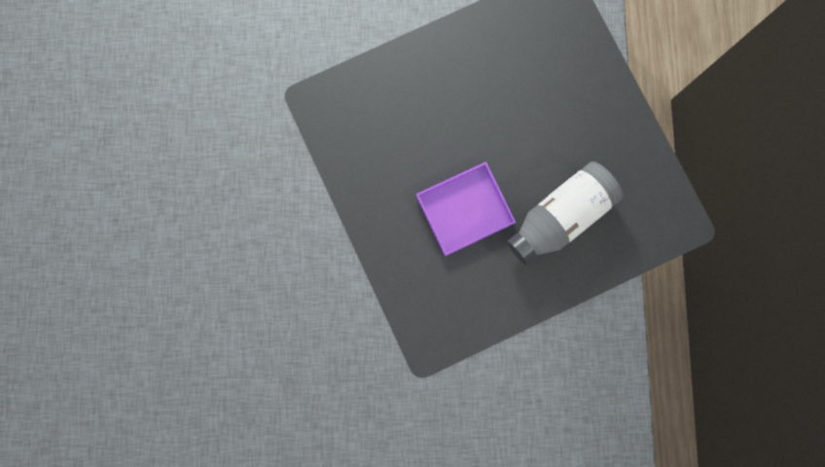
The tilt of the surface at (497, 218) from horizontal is 0 deg.
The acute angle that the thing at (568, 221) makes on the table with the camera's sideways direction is 39 deg.
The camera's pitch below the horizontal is 83 deg.
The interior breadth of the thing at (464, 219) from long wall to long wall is 0.065 metres.
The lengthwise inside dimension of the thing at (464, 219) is 0.075 metres.
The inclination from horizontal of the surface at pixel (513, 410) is 0 deg.
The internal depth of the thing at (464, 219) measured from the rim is 0.011 metres.
